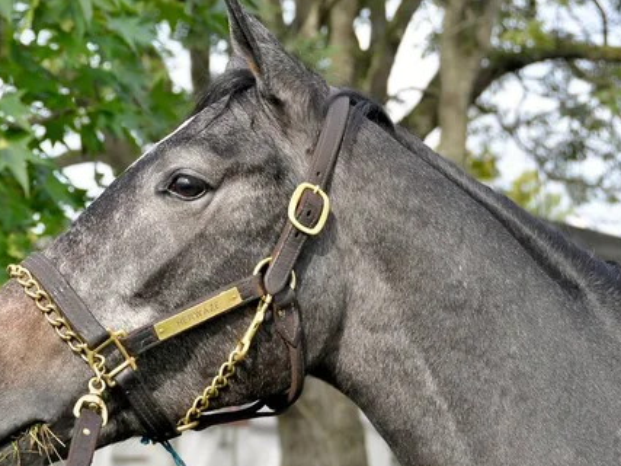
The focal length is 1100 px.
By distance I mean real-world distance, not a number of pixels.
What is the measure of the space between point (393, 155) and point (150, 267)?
614 millimetres

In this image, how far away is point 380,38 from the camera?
12.1 metres

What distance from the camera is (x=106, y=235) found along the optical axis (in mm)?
2409

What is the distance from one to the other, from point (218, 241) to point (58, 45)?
3348 mm

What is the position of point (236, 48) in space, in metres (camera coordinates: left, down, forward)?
(0.17, -0.43, 2.60)

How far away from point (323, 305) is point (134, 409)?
0.49 meters

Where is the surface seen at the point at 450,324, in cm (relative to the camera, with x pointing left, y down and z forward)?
(-31, 20, 242)

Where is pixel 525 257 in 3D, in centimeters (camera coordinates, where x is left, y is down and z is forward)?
(-50, 6, 254)

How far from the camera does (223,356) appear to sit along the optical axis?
244cm

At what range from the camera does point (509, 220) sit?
2592 mm

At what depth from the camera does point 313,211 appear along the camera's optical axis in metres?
2.40

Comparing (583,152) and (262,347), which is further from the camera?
(583,152)

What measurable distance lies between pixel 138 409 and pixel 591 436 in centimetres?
99

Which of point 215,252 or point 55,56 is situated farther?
point 55,56

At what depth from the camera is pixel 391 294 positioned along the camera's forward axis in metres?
2.44

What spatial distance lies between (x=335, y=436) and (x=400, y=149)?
8539 mm

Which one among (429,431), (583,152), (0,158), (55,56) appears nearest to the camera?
(429,431)

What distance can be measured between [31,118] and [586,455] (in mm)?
3983

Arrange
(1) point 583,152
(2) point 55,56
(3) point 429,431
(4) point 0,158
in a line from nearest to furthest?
(3) point 429,431 < (4) point 0,158 < (2) point 55,56 < (1) point 583,152

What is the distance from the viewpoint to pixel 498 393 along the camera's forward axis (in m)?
2.38

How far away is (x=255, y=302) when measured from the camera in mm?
2406

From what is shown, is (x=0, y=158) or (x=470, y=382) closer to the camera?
(x=470, y=382)

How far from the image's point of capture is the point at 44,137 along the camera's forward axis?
549 cm
